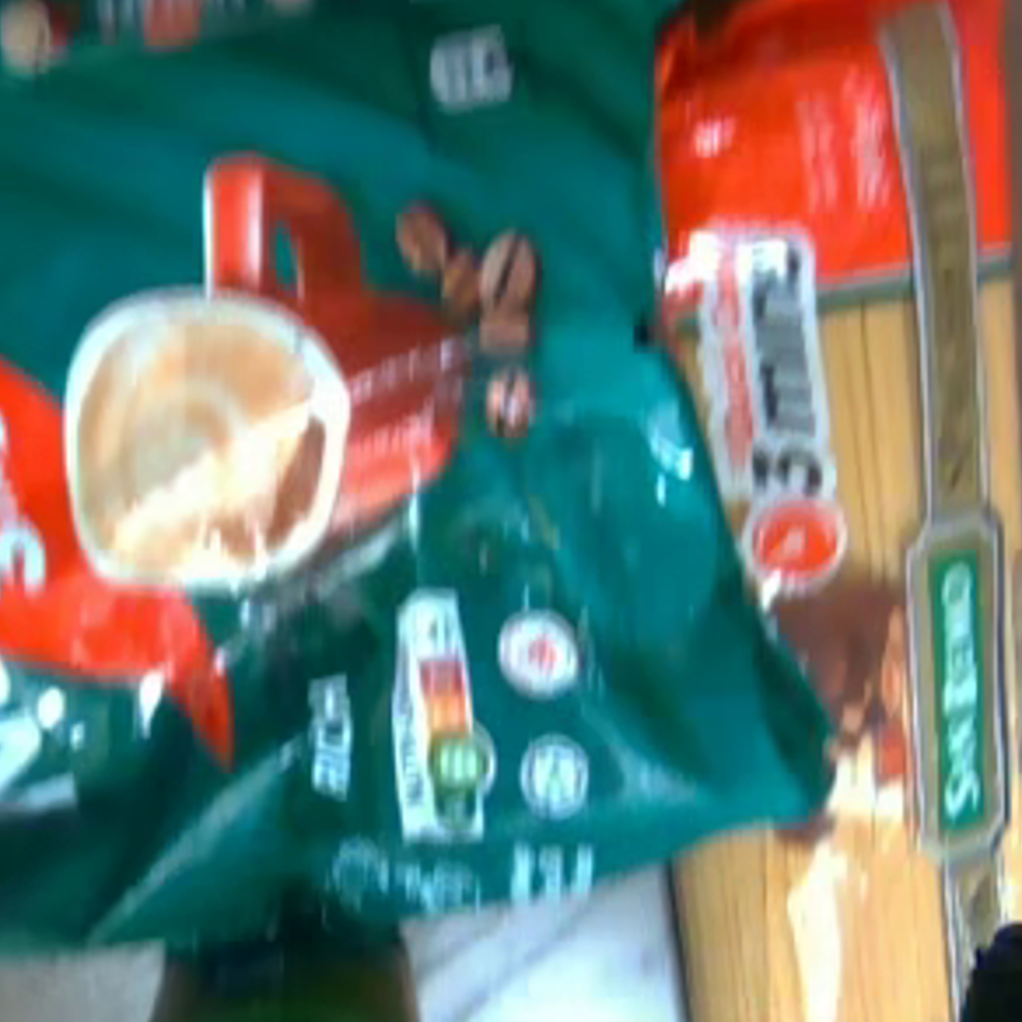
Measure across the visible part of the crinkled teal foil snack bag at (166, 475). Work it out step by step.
Actual size ≈ 15.8 cm
Endpoints: (68, 66), (272, 917)
Apparent size = sqrt((272 - 68)^2 + (917 - 66)^2) = 875 px
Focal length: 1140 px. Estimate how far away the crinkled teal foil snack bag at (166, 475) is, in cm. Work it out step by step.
Depth = focal length * actual size / apparent size = 1140 * 15.8 / 875 = 20.6 cm
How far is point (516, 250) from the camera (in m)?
0.195
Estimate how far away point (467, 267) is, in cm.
19.5
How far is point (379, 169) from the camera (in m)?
0.192
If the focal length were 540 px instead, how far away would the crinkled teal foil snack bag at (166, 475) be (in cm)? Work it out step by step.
Depth = focal length * actual size / apparent size = 540 * 15.8 / 875 = 9.8 cm
